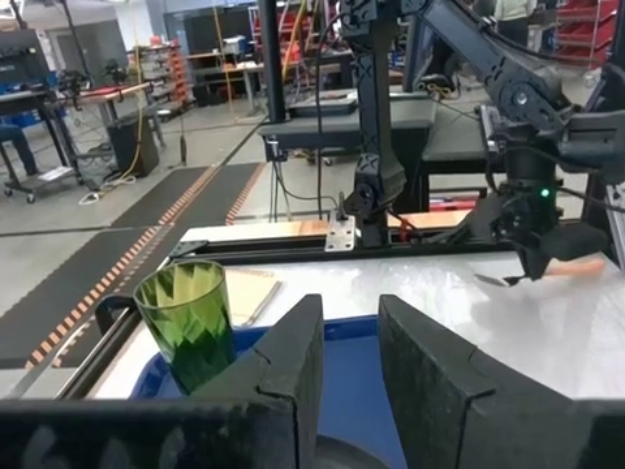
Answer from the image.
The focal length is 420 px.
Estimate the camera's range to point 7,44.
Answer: 379.7 cm.
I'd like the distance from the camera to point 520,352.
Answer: 49.5 cm.
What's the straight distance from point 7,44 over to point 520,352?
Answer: 484.2 cm.
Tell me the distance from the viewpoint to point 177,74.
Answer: 539.0 cm.
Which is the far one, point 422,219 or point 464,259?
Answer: Point 422,219.
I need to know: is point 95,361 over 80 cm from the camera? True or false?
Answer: False.
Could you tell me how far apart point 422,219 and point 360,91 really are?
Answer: 30.7 cm.
